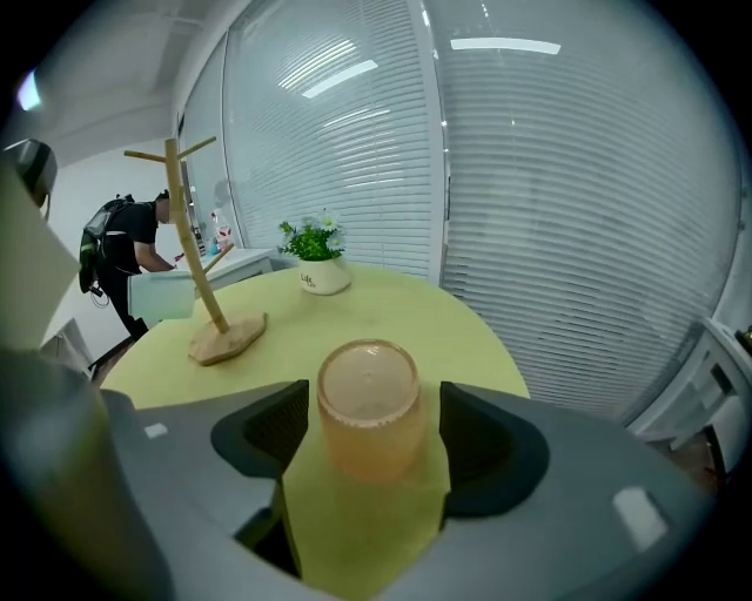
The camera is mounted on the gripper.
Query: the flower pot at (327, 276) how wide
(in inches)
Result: Just about 2.8 inches.
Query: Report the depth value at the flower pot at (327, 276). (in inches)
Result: Close to 14.6 inches.
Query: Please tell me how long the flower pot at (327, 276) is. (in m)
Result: I'd say 0.116 metres.
